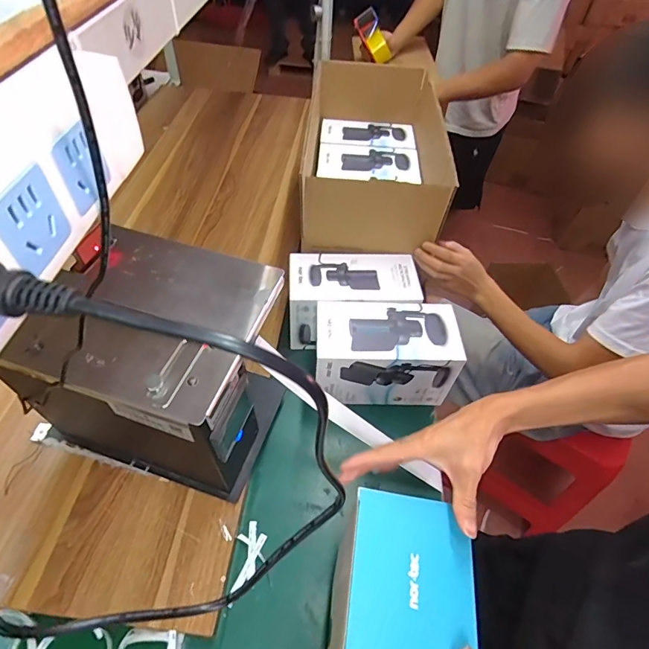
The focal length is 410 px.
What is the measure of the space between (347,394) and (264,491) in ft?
0.677

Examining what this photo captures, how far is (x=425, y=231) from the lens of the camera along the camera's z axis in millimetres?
747

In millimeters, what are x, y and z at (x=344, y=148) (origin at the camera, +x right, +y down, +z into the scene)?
(46, -408, 961)

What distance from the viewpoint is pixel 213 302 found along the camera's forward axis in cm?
46.2

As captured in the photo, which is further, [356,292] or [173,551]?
[356,292]

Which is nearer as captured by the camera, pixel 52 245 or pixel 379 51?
pixel 52 245

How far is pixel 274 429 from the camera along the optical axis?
69.9 cm

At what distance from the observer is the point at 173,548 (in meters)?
0.572

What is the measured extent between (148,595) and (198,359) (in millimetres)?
354

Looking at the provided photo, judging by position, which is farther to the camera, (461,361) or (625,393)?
(461,361)

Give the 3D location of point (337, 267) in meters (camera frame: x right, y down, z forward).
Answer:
(0.023, -0.102, 0.743)

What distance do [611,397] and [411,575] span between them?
25.0cm

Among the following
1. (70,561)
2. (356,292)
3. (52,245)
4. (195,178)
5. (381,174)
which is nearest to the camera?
(52,245)

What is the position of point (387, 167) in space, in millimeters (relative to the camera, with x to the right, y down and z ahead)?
(141, -352, 928)

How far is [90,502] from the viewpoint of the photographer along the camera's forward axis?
0.598 m

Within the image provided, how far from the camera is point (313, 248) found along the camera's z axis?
30.56 inches

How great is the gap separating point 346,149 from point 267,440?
0.673 metres

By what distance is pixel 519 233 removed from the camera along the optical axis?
213.7 cm

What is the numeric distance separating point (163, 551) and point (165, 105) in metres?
1.328

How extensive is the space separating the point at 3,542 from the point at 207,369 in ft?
1.393

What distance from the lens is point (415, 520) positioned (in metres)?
0.413

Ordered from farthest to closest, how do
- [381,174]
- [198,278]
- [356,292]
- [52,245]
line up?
[381,174] > [356,292] > [198,278] > [52,245]

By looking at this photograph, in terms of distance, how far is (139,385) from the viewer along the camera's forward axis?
1.281 ft
